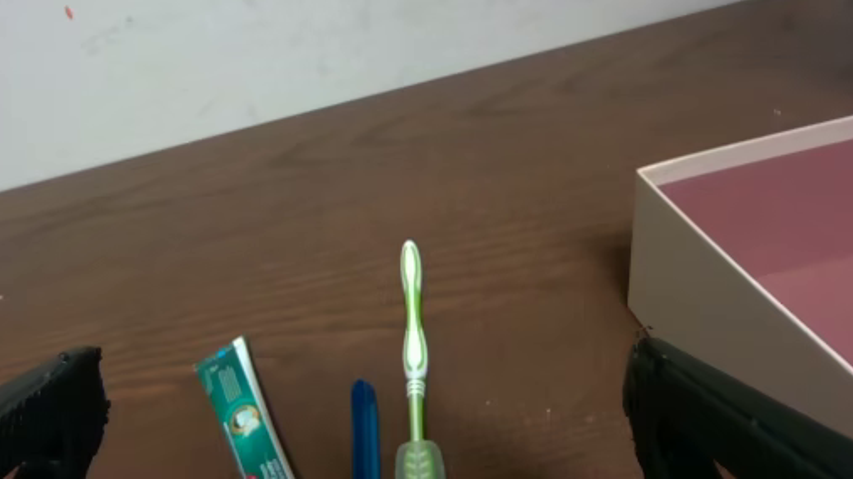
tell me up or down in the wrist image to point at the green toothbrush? down
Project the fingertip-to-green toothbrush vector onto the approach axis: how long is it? around 3.6 in
